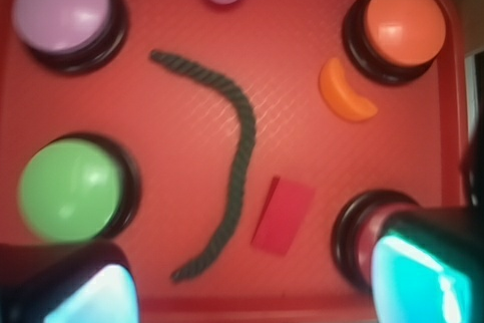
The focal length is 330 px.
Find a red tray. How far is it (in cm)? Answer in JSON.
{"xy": [271, 41], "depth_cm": 27.9}
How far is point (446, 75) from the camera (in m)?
0.291
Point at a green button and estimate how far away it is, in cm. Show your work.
Position in the image: (70, 185)
Opposite edges: (19, 190), (121, 190)
Span in the image = 121 - 19 = 102 px
Actual span ≈ 6.9 cm
Distance from the camera = focal length · actual span / span in the image = 330 · 6.9 / 102 = 22.3 cm
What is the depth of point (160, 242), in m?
0.253
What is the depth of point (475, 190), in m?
0.282
